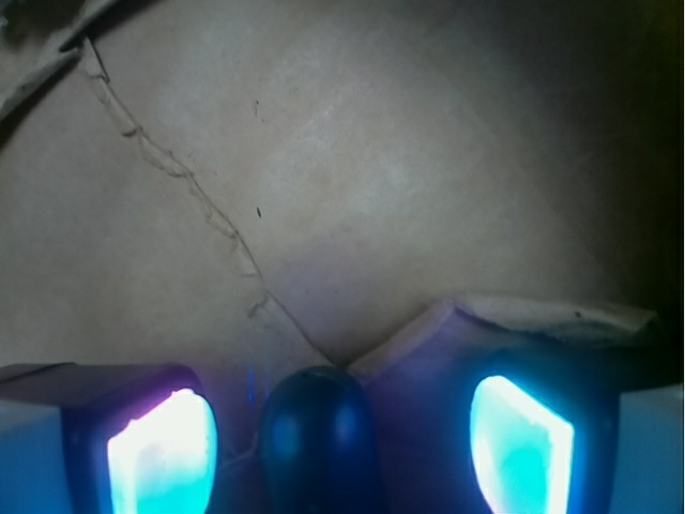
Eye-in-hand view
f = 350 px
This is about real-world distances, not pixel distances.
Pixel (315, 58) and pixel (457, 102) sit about 3.4 centimeters from each other.
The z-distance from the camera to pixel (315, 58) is 8.0 centimeters.
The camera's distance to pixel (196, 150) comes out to 8.3 centimeters.
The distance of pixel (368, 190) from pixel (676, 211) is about 7.1 centimeters.
